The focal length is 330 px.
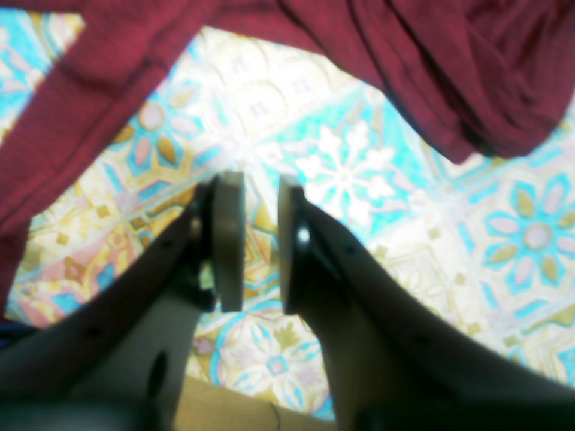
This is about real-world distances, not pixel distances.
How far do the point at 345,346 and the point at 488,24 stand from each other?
20.9cm

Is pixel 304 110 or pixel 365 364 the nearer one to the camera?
pixel 365 364

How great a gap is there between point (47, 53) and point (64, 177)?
7.5cm

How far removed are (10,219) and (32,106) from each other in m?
0.073

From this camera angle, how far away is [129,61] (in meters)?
0.187

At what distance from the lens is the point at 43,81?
0.186 m

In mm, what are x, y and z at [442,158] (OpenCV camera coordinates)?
(92, -34, 207)

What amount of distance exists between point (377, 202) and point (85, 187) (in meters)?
0.183

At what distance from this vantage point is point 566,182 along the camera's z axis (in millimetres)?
213

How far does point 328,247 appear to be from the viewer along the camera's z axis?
84 mm

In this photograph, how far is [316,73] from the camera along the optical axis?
197 mm

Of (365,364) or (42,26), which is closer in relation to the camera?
(365,364)

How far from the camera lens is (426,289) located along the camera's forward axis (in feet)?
0.705

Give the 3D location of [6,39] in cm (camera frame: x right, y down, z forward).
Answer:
(-17.1, -10.8, 18.2)

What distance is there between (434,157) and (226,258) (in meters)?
0.165

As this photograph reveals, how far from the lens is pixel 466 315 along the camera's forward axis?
0.218 m

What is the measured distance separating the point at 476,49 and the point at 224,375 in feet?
0.804

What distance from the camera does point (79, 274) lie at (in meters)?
0.201

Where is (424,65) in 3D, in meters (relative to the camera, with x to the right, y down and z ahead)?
(0.078, -0.086, 0.197)

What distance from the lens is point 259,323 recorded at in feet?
0.694

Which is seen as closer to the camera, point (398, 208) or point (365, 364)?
point (365, 364)
